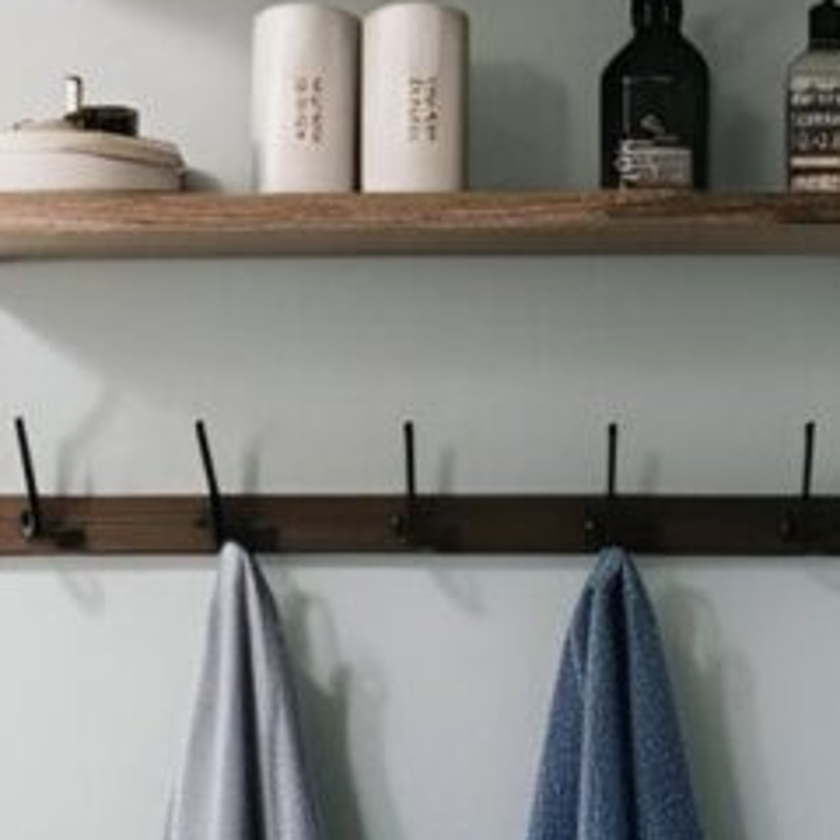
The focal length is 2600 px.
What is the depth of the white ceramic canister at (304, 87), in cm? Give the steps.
Edge pixels: (305, 2), (303, 195)
True size ~ 15.2 cm
Apparent size = sqrt((305 - 303)**2 + (195 - 2)**2) = 193 px
Distance from the camera = focal length * true size / apparent size = 2600 * 15.2 / 193 = 204.8 cm
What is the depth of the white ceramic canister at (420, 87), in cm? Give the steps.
Edge pixels: (412, 2), (412, 195)
True size ~ 15.2 cm
Apparent size = 195 - 2 = 193 px
Distance from the camera = focal length * true size / apparent size = 2600 * 15.2 / 193 = 204.8 cm
